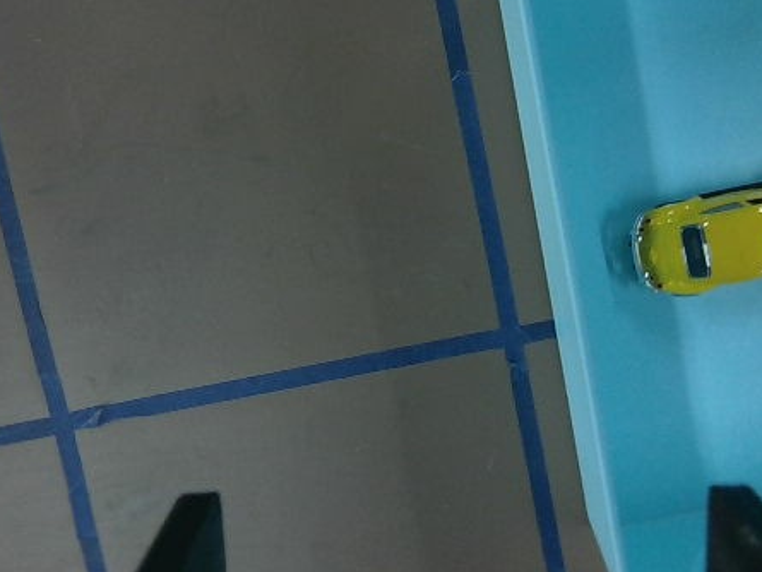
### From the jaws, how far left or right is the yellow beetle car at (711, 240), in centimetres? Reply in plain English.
Taken left-right from the claw, the yellow beetle car at (711, 240) is located 13.2 cm to the right.

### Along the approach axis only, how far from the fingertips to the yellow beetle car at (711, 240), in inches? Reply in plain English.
In the gripper's forward direction, the gap from the tips to the yellow beetle car at (711, 240) measures 8.4 in.

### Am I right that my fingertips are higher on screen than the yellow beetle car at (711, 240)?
No.

